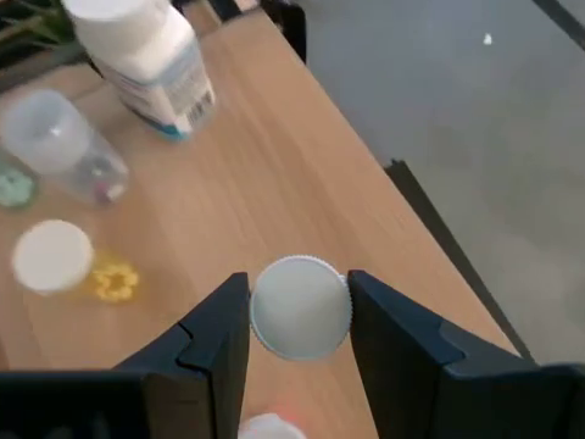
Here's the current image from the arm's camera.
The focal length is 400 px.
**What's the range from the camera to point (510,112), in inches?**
Approx. 54.5 inches.

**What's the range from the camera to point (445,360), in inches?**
Approx. 2.4 inches.

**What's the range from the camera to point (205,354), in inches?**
Approx. 2.4 inches.

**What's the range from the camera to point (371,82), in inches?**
Approx. 56.1 inches.

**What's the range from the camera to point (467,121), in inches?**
Approx. 54.1 inches.

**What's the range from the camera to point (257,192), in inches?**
Approx. 8.4 inches.

